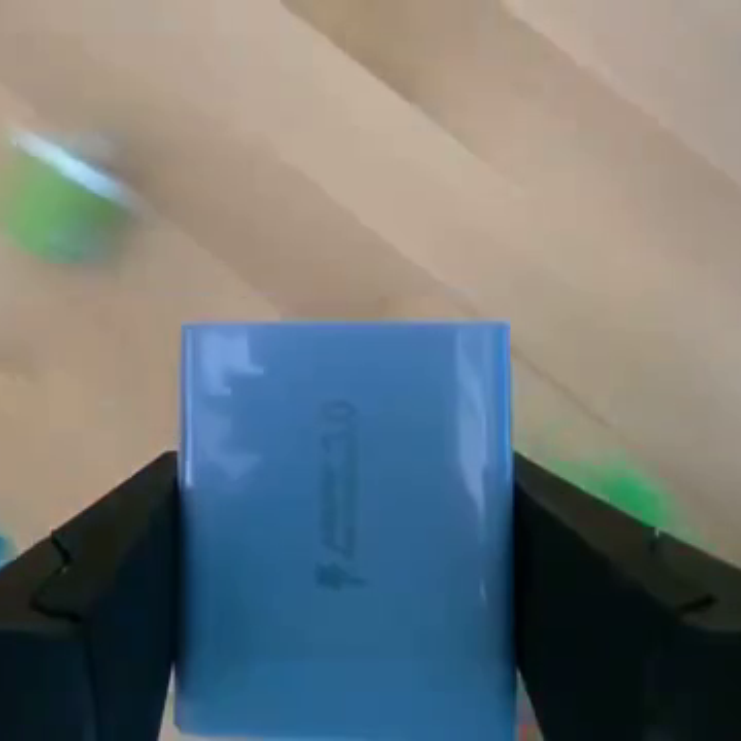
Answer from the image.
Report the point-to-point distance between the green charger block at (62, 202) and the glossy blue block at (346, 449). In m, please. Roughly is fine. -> 0.22 m
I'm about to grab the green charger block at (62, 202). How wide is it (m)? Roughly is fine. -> 0.06 m
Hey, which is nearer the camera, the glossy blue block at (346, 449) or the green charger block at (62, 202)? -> The glossy blue block
